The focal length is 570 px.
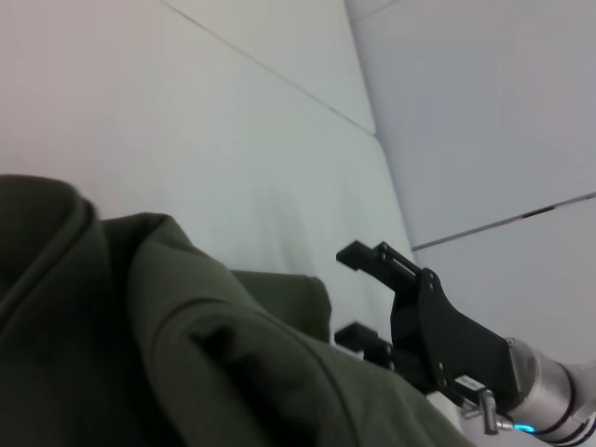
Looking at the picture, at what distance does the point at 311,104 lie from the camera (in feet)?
2.13

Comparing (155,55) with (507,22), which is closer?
(155,55)

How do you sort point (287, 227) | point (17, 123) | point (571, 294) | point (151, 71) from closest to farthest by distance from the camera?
point (17, 123) < point (151, 71) < point (287, 227) < point (571, 294)

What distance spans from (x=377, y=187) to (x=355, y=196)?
102 mm

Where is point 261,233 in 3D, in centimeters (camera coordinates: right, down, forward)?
(-2.5, 0.5, 45.6)

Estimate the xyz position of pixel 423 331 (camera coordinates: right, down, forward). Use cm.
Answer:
(8.4, 6.8, 36.5)

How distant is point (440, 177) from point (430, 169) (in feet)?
0.06

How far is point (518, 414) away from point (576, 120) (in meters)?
0.47

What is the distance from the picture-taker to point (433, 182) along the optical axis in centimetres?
79.9

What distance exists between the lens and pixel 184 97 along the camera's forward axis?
419 millimetres

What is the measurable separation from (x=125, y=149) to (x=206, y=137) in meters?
0.10

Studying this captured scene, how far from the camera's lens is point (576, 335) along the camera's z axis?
70.8 centimetres

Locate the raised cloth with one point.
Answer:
(140, 336)

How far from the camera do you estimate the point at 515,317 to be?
0.74 metres

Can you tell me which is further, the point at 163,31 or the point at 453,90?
the point at 453,90

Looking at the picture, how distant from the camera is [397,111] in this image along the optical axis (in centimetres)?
83.0

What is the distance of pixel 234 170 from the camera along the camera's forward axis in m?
0.45

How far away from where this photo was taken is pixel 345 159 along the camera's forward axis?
69.4 centimetres
